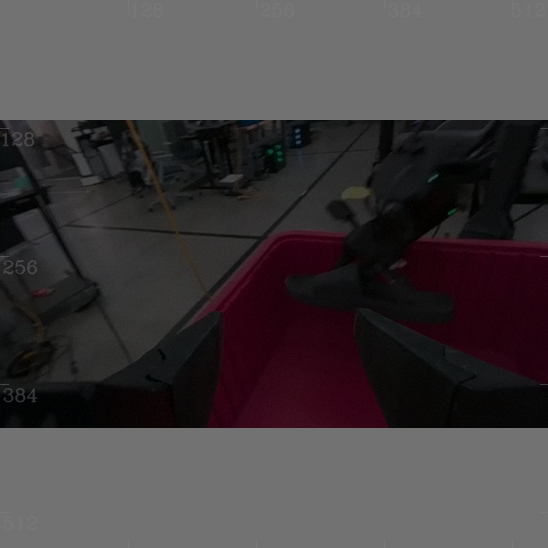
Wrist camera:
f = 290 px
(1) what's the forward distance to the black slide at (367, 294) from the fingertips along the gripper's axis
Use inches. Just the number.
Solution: 10.9
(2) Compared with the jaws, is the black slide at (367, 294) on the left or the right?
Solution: right
